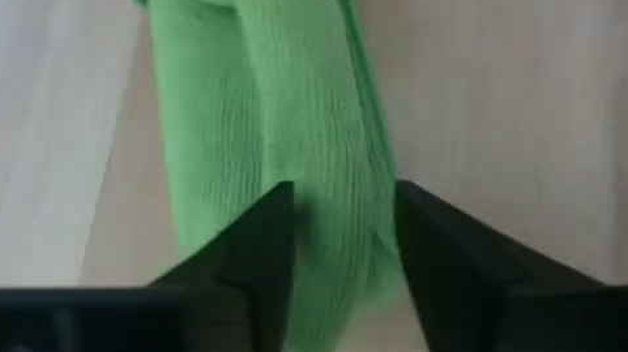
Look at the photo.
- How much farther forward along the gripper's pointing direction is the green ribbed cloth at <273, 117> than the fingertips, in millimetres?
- 13 mm
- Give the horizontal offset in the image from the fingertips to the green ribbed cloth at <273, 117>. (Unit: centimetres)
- left 1.9 cm
